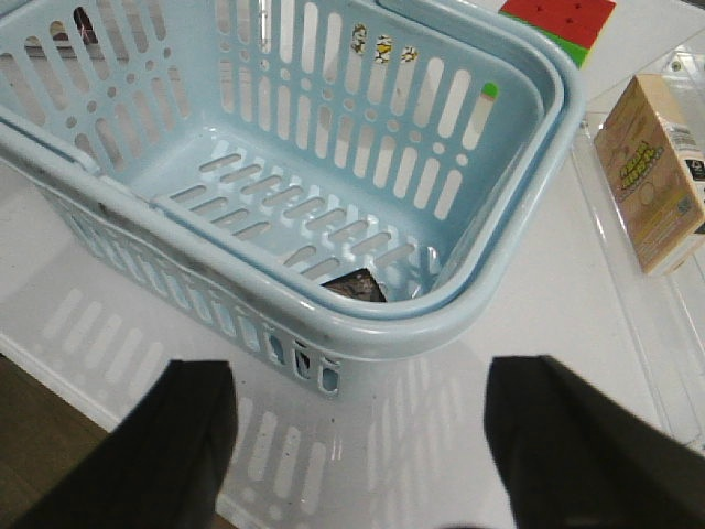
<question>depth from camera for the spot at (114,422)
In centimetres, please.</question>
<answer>Its depth is about 35.7 cm.</answer>
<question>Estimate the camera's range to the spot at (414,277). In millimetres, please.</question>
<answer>About 428 mm.</answer>
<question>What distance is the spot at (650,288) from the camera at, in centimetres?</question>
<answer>Depth: 45.2 cm.</answer>
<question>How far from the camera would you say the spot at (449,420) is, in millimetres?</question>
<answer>Approximately 377 mm.</answer>
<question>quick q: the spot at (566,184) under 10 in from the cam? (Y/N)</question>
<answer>N</answer>
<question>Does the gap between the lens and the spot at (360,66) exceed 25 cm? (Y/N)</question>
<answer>Y</answer>
